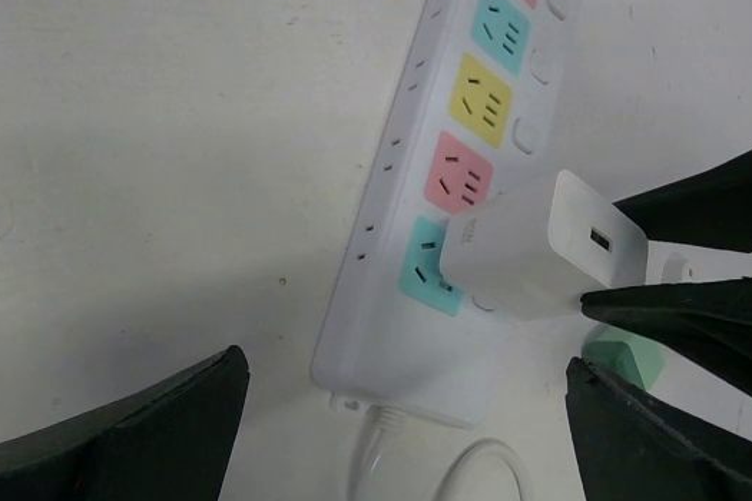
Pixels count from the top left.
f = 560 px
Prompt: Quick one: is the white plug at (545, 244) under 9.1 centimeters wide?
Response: Yes

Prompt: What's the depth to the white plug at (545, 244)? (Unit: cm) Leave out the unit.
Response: 17.6

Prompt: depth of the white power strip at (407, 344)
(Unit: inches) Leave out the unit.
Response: 9.0

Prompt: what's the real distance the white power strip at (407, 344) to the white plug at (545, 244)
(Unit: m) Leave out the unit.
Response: 0.077

